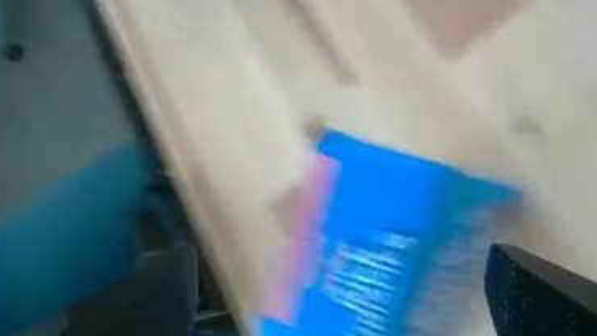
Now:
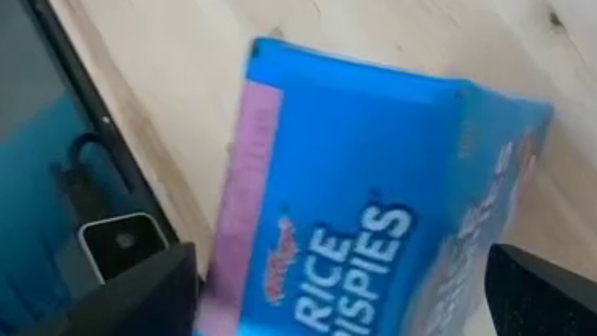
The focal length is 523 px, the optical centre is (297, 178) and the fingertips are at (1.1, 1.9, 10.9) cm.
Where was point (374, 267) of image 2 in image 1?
[393, 270]
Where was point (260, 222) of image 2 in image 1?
[319, 239]
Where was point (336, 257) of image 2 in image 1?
[368, 263]
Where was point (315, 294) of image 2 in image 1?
[356, 287]
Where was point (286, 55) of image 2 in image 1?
[345, 142]
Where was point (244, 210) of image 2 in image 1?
[310, 232]
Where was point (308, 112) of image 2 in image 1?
[357, 176]
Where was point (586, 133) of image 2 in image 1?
[548, 210]
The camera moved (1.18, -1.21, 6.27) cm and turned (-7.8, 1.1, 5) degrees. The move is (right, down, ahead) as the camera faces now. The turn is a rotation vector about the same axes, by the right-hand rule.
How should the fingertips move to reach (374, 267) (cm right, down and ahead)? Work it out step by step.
Same point in image 1: (393, 270)
Lens distortion: small
Without the rotation = (393, 270) rotated by (7.8, -1.1, -5) degrees = (386, 190)
Parallax in y = 190 - 267 = -77 px
Pixels from centre = 190 - 178 = 12 px
Depth = (focal length · move down - pixels from centre · move ahead) / parallax = (523 · (-1.21) - 12 · 6.27) / (-77) = (-632.83 - 75.24) / (-77) = -708.07 / (-77) = 9.2 cm
Right of the camera = (x - centre x) · depth / focal length = (374 - 297) · 9.2 / 523 = 1.4 cm
Down from the camera = (y - centre y) · depth / focal length = (267 - 178) · 9.2 / 523 = 1.6 cm
Offset = (right, down, depth) - fingertips = (1.4, 1.6, 9.2) - (1.1, 1.9, 10.9) = (0.3, -0.3, -1.7) cm
Is that point where the fingertips would close? yes
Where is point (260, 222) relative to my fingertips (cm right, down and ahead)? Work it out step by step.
Same point in image 1: (319, 239)
Lens distortion: small
Without the rotation = (319, 239) rotated by (7.8, -1.1, -5) degrees = (311, 166)
Parallax in y = 166 - 222 = -56 px
Pixels from centre = 166 - 178 = -12 px
Depth = (focal length · move down - pixels from centre · move ahead) / parallax = (523 · (-1.21) - (-12) · 6.27) / (-56) = (-632.83 - (-75.24)) / (-56) = -557.59 / (-56) = 10.0 cm
Right of the camera = (x - centre x) · depth / focal length = (260 - 297) · 10.0 / 523 = -0.7 cm
Down from the camera = (y - centre y) · depth / focal length = (222 - 178) · 10.0 / 523 = 0.8 cm
Offset = (right, down, depth) - fingertips = (-0.7, 0.8, 10.0) - (1.1, 1.9, 10.9) = (-1.8, -1.1, -0.9) cm
Is that point where the fingertips would close? maybe
